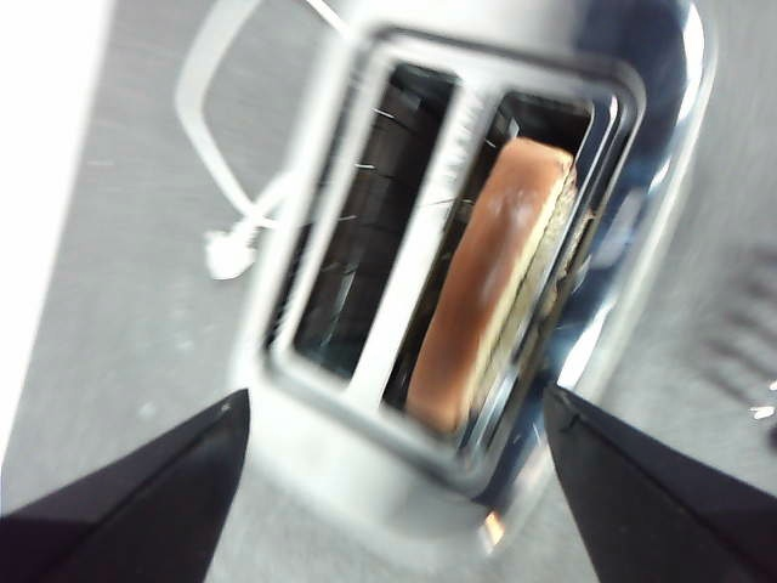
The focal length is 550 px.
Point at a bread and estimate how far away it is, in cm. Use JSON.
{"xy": [525, 203], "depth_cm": 18.1}
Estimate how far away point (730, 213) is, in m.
0.340
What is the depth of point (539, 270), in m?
0.206
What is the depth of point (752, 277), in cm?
33.4
